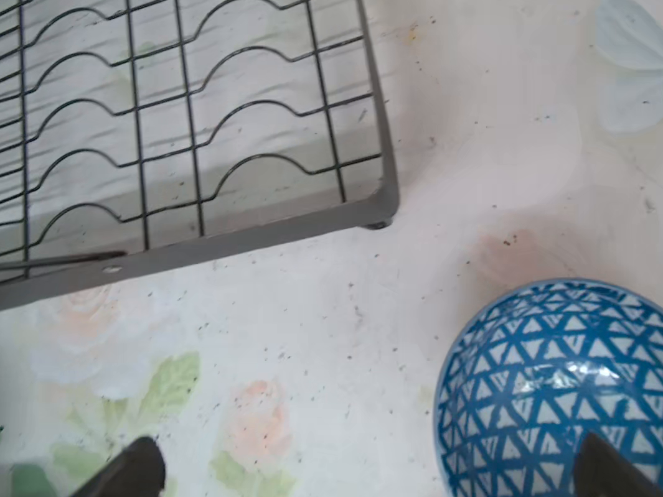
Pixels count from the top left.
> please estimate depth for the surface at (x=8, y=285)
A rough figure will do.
Approx. 9 in
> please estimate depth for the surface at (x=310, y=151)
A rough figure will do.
Approx. 11 in
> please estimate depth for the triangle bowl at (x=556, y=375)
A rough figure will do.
Approx. 8 in
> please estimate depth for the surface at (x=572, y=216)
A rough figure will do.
Approx. 9 in
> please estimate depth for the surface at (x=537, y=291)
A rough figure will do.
Approx. 7 in
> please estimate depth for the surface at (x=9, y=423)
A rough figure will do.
Approx. 12 in
